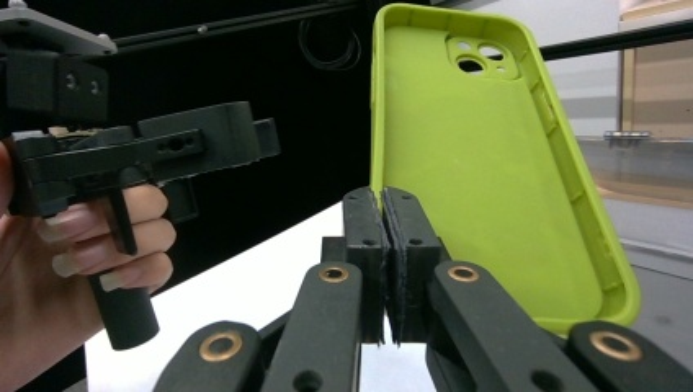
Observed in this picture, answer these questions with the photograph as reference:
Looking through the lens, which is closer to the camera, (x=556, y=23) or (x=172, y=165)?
(x=172, y=165)

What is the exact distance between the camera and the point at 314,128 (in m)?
1.389

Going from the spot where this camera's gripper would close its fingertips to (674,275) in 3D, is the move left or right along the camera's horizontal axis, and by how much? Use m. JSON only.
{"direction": "right", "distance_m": 0.239}

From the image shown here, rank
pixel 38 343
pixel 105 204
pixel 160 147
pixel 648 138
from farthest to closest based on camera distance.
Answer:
pixel 648 138 > pixel 38 343 > pixel 105 204 > pixel 160 147

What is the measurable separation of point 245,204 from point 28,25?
1.117m

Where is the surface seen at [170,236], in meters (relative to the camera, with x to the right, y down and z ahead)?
(-0.096, 0.022, 0.194)

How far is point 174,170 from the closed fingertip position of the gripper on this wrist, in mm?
76

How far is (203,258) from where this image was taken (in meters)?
1.181

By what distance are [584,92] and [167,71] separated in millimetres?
1380

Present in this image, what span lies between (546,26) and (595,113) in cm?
35.4

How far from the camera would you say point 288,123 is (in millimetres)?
1310

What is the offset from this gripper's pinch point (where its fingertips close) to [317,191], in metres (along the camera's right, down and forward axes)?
(-0.122, -0.022, 1.331)

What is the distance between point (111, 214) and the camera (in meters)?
0.148

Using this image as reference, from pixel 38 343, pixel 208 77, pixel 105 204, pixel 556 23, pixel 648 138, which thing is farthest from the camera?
pixel 556 23

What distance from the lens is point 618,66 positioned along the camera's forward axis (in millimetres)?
1143

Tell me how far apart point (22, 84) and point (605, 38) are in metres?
1.166

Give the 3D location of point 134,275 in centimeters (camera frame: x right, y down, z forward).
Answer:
(-10.2, 3.8, 17.1)

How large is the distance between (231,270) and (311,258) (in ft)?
0.350

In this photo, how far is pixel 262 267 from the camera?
0.440m

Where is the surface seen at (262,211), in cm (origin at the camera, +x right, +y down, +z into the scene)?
(-30.3, 5.7, 129.0)

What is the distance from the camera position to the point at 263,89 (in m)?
1.233

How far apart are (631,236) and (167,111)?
110.8 centimetres

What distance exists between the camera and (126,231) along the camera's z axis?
147mm

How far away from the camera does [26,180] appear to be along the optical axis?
0.139 m

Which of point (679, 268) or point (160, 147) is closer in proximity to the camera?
point (160, 147)

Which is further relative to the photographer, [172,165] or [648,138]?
[648,138]

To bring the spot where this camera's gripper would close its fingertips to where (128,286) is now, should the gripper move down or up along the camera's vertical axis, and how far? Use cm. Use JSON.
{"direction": "down", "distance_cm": 3.7}
